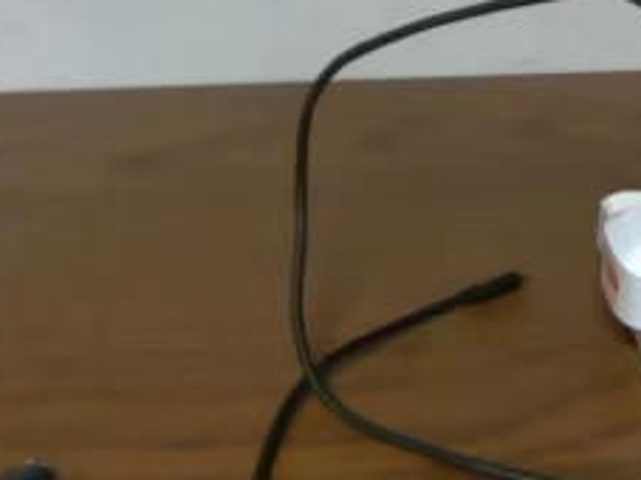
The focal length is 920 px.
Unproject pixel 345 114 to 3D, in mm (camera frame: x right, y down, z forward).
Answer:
(18, -76, 563)

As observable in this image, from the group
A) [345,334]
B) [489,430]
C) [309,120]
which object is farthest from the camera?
[309,120]

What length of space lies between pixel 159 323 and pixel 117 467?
82mm

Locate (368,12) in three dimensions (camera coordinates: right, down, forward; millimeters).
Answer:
(31, -141, 569)

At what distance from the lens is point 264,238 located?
1.500 feet

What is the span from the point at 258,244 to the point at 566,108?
213 mm

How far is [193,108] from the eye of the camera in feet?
1.94

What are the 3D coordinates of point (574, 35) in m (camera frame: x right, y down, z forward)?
(0.163, -0.132, 0.568)

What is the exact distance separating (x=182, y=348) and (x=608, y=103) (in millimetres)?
303

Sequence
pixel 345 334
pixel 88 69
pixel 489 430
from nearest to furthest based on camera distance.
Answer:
1. pixel 489 430
2. pixel 345 334
3. pixel 88 69

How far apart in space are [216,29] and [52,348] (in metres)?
0.25

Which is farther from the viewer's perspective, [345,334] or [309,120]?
[309,120]

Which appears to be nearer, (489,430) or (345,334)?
(489,430)

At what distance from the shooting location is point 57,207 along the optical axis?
506mm

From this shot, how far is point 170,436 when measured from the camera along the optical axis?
1.159 ft

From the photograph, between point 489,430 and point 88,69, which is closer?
point 489,430

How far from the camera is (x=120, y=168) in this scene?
53.5 cm

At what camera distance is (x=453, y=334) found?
37.7 centimetres

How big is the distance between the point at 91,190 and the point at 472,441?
275mm

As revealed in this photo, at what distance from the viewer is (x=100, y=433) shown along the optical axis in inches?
14.19

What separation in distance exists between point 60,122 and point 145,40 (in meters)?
0.07

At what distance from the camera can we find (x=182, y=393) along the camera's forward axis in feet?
1.22

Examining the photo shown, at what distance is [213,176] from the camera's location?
515mm
